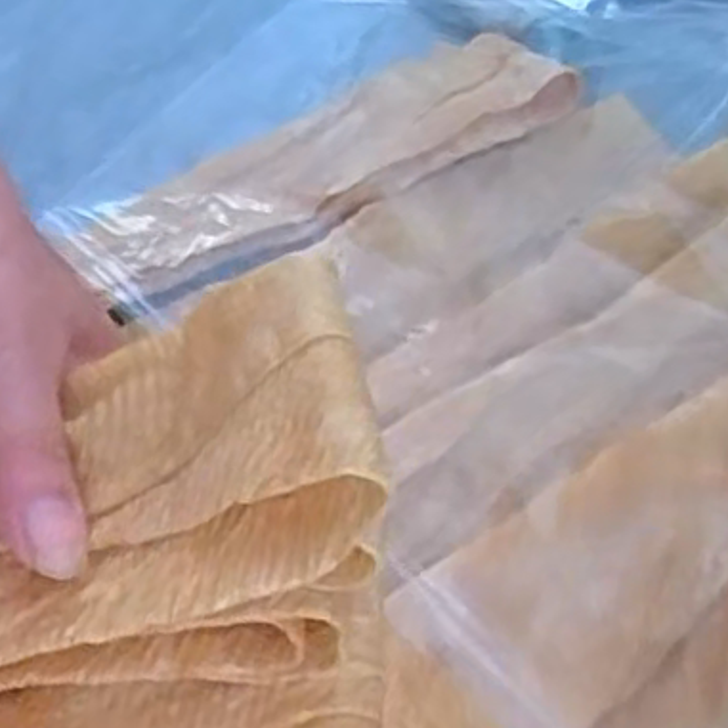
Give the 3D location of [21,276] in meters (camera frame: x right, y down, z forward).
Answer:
(-0.094, -0.024, 0.299)

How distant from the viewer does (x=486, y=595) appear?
18.14 inches

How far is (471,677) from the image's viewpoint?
45.2cm

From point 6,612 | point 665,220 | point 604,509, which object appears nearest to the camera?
point 6,612

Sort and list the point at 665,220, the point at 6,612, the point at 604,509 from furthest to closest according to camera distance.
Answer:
the point at 665,220, the point at 604,509, the point at 6,612

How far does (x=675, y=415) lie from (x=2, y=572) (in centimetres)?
30.4

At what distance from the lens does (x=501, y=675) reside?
0.458 m

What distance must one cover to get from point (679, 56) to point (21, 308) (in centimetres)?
40.5

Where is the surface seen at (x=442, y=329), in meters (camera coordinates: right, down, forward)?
(0.032, -0.016, 0.493)

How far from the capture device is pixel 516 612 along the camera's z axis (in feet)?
1.525

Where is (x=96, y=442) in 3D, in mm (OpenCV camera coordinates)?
(-69, 20, 285)

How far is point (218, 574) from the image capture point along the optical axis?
0.259 m

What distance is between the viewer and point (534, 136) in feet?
1.785

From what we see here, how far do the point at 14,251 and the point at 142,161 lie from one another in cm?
28.2

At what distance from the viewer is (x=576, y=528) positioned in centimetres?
47.5

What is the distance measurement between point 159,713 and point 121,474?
0.190ft

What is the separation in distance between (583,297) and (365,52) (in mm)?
167

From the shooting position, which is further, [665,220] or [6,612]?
[665,220]

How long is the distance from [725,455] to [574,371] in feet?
0.221

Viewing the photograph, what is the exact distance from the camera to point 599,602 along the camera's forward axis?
476mm

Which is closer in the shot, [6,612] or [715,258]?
[6,612]

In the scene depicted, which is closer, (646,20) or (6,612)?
(6,612)

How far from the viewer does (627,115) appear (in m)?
0.556
